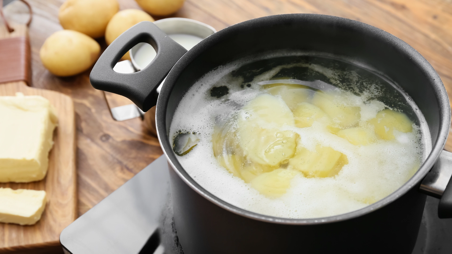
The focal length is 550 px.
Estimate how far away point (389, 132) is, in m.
0.376
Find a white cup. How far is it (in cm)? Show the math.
Location: (175, 33)
Endpoints: (130, 57), (208, 25)
Span in pixels = √((208 − 130)² + (57 − 25)²) = 84 px
Real span ≈ 8.9 cm
Depth = focal length × real span / span in pixels = 550 × 8.9 / 84 = 58.3 cm
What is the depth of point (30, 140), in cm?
51.2
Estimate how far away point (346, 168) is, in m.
0.354
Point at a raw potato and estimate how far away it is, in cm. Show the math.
Location: (68, 53)
Endpoints: (39, 56), (100, 49)
Span in pixels = √((100 − 39)² + (56 − 49)²) = 61 px
Real span ≈ 6.3 cm
Depth = focal length × real span / span in pixels = 550 × 6.3 / 61 = 56.8 cm
